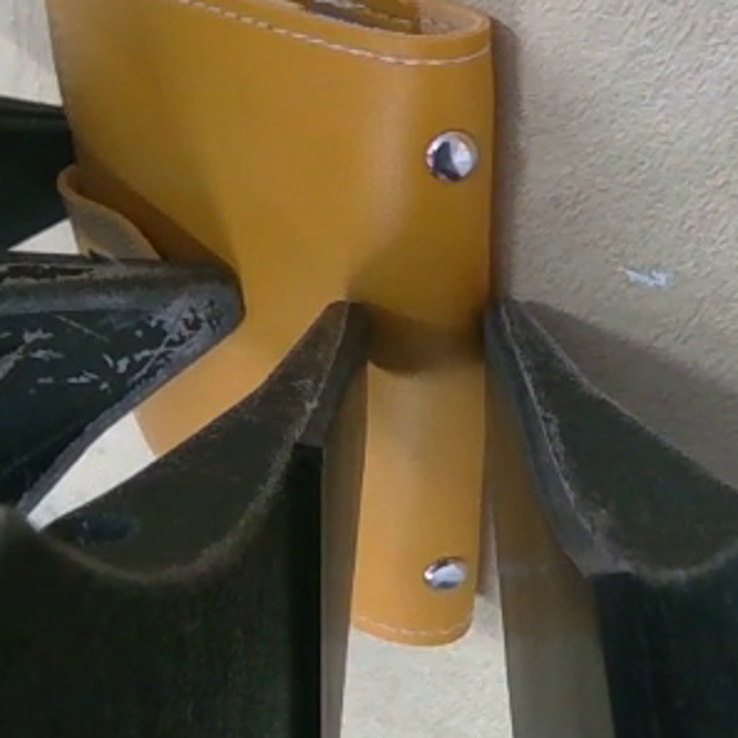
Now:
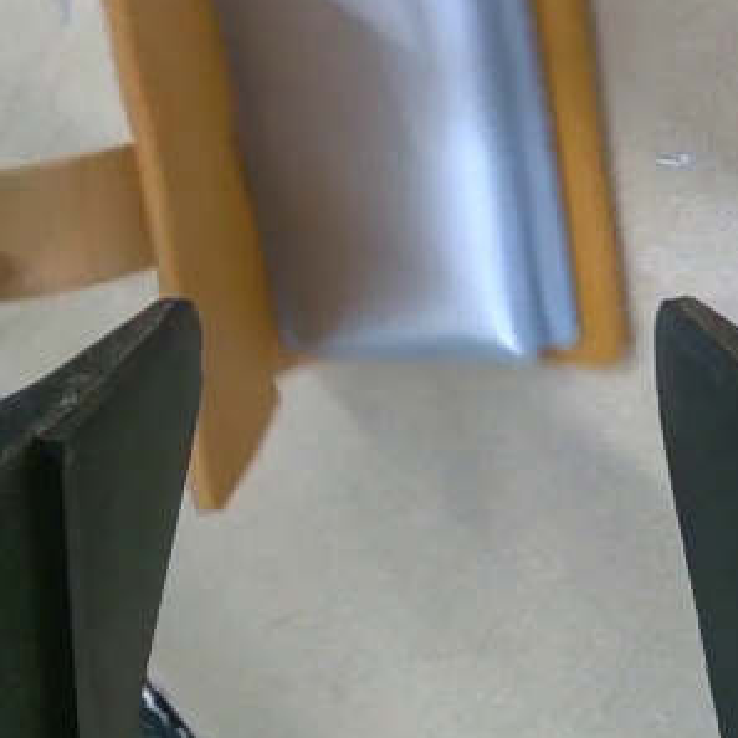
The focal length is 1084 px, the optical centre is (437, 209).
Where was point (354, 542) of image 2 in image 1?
hidden
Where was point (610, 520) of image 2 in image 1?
hidden
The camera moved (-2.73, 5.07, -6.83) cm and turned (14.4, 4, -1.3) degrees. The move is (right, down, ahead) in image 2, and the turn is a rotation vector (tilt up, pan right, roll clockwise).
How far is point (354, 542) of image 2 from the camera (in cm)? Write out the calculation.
In image 1: hidden, so can't triangulate
Depth ≈ 26.6 cm
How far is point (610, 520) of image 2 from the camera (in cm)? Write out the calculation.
In image 1: hidden, so can't triangulate
Depth ≈ 21.8 cm
